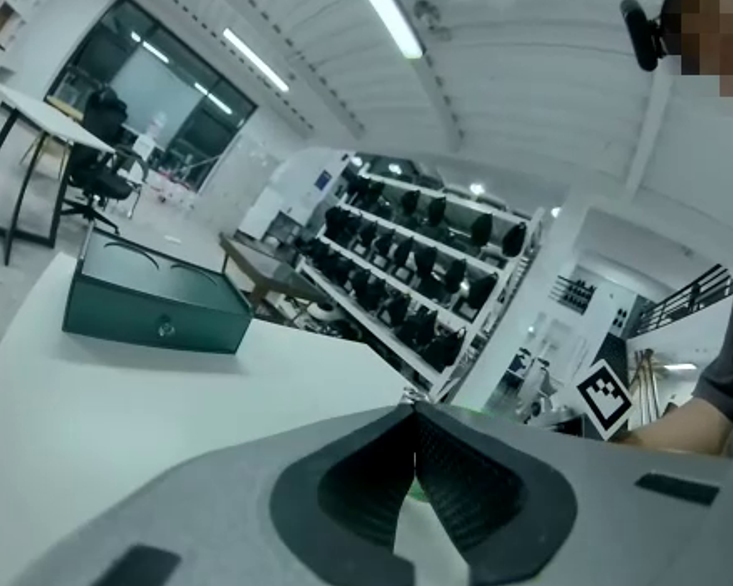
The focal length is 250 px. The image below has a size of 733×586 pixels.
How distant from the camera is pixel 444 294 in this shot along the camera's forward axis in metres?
1.886

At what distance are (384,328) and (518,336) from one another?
110.2 centimetres

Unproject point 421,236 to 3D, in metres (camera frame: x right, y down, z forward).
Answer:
(0.451, -0.472, 2.016)

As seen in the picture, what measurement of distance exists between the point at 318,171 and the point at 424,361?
13.283 ft

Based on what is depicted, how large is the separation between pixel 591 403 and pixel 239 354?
18.49 inches

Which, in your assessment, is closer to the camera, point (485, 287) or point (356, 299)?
point (485, 287)

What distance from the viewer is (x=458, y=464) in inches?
2.87

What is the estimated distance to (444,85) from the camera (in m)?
1.977

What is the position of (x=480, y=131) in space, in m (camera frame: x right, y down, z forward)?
(1.217, -1.815, 2.307)

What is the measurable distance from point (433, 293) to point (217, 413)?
1.813 meters

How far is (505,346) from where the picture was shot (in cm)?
183.1

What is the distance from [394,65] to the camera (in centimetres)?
209.2

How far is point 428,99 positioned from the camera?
205.7 centimetres

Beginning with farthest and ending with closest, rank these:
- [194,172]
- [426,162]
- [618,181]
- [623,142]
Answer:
[194,172] → [426,162] → [618,181] → [623,142]

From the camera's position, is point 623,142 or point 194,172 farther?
point 194,172

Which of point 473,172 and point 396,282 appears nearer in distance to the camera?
point 396,282

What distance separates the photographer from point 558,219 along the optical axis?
1780 millimetres

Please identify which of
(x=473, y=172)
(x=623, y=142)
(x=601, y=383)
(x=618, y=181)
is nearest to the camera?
(x=601, y=383)

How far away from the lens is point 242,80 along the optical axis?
11.879 feet

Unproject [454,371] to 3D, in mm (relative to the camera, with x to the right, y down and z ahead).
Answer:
(582, 537, 1594)

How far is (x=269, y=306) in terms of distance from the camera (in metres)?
1.966

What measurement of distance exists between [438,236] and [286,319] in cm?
142.0

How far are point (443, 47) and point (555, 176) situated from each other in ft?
5.309
